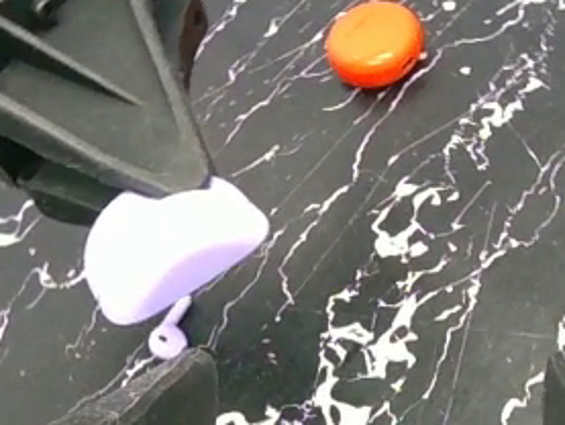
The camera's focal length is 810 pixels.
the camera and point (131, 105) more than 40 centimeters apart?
no
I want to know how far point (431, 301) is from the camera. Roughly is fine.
Point (431, 301) lies at roughly 34 centimeters from the camera.
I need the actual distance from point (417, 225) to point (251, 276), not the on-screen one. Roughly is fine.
Taking depth into account, point (417, 225) and point (251, 276) are 8 centimeters apart.
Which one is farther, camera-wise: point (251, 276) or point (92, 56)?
Ranking point (251, 276) and point (92, 56) by depth, the farther comes out as point (251, 276).
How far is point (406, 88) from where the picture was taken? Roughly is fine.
The depth of point (406, 88) is 41 centimeters.
